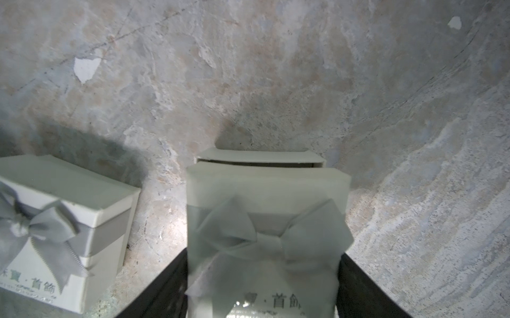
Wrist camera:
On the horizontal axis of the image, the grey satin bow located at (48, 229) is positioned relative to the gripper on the left.
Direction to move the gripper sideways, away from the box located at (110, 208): right.
